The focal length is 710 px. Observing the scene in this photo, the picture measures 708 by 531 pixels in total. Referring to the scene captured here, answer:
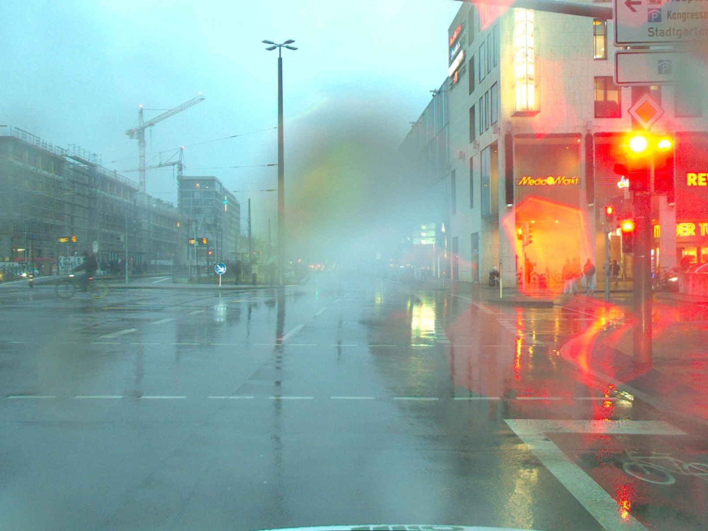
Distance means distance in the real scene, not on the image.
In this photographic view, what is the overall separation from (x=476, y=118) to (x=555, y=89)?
42395mm

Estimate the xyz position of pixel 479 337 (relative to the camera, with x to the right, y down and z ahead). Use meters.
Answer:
(9.05, 4.94, 51.37)

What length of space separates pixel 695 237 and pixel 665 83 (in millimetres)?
44755

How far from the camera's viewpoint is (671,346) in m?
12.3

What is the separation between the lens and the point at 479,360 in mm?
55809

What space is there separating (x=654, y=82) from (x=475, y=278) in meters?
44.2

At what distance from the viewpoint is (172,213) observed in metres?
38.9

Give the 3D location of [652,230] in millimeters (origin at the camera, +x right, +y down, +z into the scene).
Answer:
(23785, -2653, 56405)

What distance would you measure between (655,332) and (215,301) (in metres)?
28.0

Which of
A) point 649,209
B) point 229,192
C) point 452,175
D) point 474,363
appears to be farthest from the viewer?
point 452,175

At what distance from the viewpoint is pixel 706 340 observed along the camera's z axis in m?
12.8

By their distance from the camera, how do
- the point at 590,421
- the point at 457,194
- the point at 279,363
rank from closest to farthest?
the point at 590,421 → the point at 279,363 → the point at 457,194

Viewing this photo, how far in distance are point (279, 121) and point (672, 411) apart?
40710 millimetres

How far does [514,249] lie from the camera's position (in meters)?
45.0

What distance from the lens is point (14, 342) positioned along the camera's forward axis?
12829 millimetres

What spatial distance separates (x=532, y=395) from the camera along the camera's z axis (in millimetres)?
8157

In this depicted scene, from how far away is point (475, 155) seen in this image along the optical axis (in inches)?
2068

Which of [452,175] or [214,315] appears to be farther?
[452,175]

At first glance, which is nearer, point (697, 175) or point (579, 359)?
point (579, 359)

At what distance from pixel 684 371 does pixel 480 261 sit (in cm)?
4174

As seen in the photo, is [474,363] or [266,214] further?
[474,363]

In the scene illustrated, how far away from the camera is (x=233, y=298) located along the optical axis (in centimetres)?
3942

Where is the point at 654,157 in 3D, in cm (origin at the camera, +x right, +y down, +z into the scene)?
(2046, -700, 4813)
